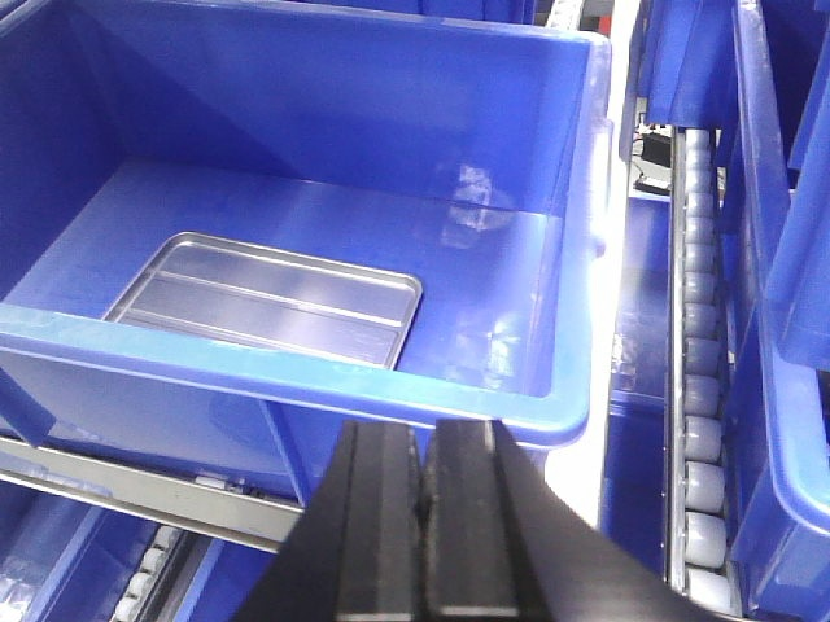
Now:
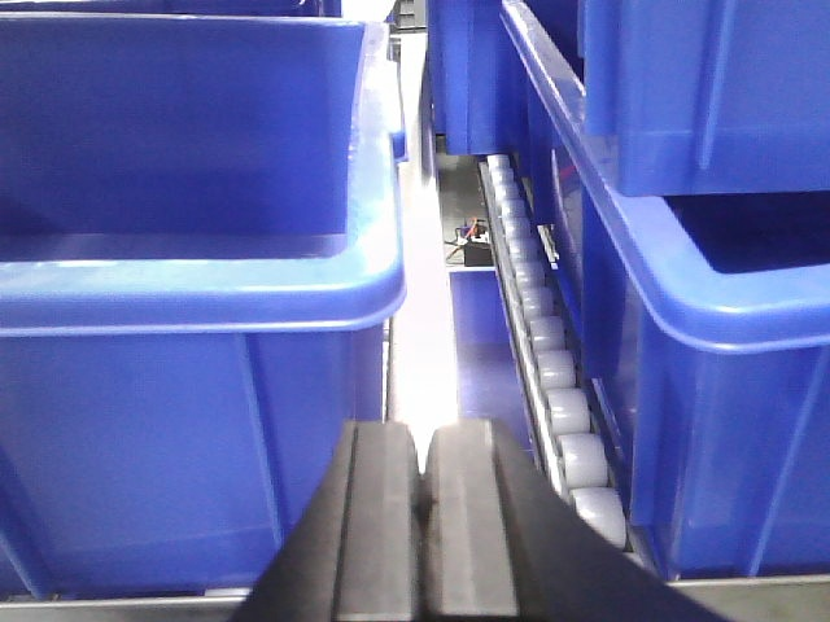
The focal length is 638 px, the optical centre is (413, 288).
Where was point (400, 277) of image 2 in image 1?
[585, 421]
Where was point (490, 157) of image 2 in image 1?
[690, 131]
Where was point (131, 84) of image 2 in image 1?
[373, 73]
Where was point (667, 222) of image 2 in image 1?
[809, 403]
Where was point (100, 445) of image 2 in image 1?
hidden
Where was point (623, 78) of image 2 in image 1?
[806, 279]
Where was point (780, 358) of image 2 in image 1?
out of view
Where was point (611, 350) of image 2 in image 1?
[750, 421]
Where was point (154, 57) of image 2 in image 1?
[396, 54]
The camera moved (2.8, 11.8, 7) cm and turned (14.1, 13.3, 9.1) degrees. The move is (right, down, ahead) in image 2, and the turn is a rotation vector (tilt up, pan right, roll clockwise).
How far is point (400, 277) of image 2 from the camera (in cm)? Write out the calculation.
Same point in image 1: (585, 421)
Lens distortion: small
Without the rotation = (585, 421) rotated by (-14.1, -13.3, -9.1) degrees = (472, 569)
Parallax in y = 569 − 277 = 292 px
Pixels from centre = 569 − 288 = 281 px
Depth = (focal length × move down − pixels from centre × move ahead) / parallax = (638 × 11.8 − 281 × 7) / 292 = (7528.4 − 1967) / 292 = 5561.4 / 292 = 19.0 cm
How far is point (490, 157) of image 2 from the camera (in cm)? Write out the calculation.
Same point in image 1: (690, 131)
Lens distortion: small
Without the rotation = (690, 131) rotated by (-14.1, -13.3, -9.1) degrees = (508, 269)
Parallax in y = 269 − 157 = 112 px
Pixels from centre = 269 − 288 = -19 px
Depth = (focal length × move down − pixels from centre × move ahead) / parallax = (638 × 11.8 − (-19) × 7) / 112 = (7528.4 − (-133)) / 112 = 7661.4 / 112 = 68.4 cm
